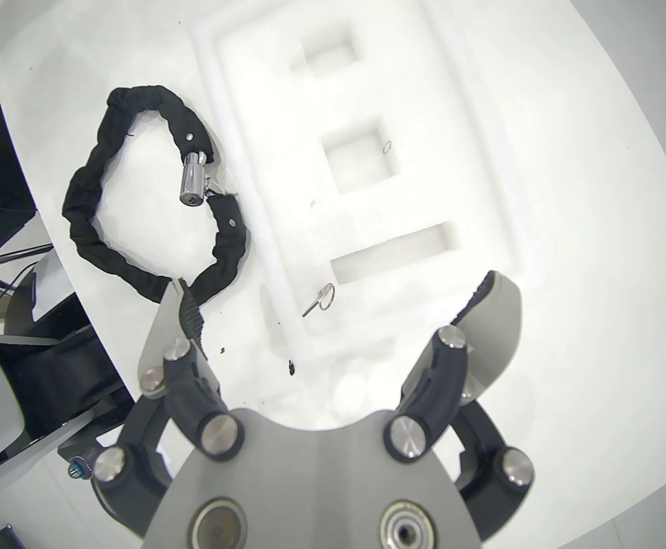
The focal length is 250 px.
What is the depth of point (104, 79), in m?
0.26
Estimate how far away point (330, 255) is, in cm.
20.8
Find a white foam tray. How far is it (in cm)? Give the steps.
Pixel: (310, 86)
Opposite edges: (238, 194), (496, 114)
Size in pixels = sqrt((496 - 238)^2 + (194 - 114)^2) = 270 px
Real size ≈ 22.4 cm
Depth = focal length * real size / size in pixels = 250 * 22.4 / 270 = 20.7 cm
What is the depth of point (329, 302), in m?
0.21
